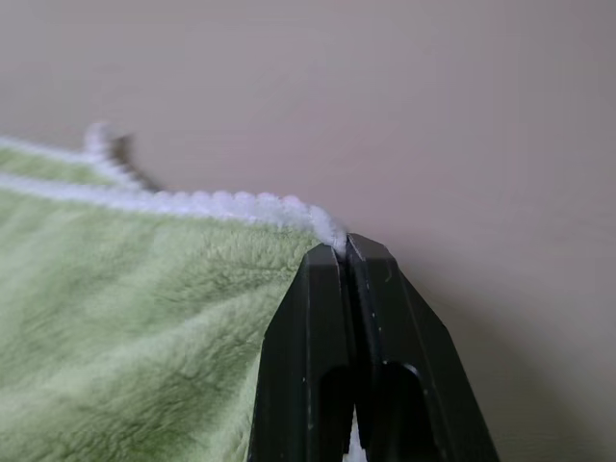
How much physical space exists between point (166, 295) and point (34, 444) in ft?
0.156

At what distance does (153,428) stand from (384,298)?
68 millimetres

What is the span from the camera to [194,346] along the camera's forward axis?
95 mm

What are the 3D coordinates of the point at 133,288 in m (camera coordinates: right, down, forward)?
(-0.050, 0.017, 0.112)

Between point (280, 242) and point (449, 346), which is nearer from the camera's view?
point (449, 346)

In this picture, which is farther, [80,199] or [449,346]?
[80,199]

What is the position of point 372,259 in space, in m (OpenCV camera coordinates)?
(0.014, 0.006, 0.076)

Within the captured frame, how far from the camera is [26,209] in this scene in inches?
5.69

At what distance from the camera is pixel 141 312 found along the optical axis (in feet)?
0.355

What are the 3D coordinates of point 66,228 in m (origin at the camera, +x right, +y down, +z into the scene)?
(-0.082, -0.001, 0.132)

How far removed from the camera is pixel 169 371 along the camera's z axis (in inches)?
3.70

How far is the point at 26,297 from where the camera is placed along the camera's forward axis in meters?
0.124

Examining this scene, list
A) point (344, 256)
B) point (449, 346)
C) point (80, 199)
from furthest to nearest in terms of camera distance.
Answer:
point (80, 199) > point (344, 256) > point (449, 346)

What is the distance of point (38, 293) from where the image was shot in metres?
0.124

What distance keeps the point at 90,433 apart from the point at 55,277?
0.055 m

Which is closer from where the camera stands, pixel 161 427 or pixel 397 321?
pixel 397 321

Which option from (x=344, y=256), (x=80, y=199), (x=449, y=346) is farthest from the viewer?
(x=80, y=199)

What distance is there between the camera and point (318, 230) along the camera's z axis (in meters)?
0.089

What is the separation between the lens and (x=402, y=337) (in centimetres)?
6.2

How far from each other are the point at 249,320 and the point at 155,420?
3.3 centimetres

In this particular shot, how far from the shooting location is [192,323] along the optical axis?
9.9 centimetres

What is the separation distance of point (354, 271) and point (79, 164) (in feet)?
0.421

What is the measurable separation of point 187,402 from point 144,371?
13 mm
